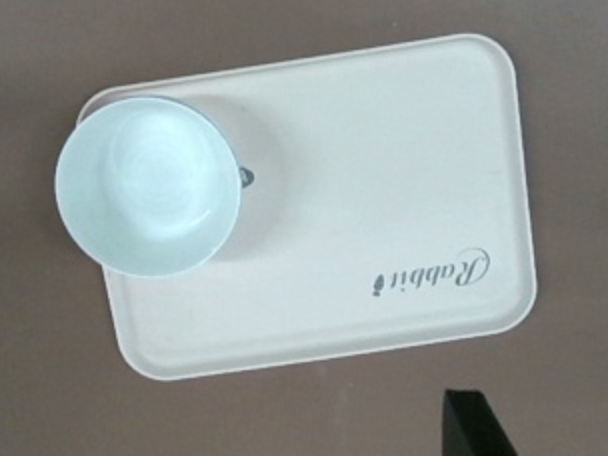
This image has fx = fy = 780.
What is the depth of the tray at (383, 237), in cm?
57.7
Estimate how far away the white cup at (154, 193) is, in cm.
49.6
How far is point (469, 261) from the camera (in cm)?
55.9
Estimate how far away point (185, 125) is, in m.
0.52
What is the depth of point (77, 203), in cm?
50.4
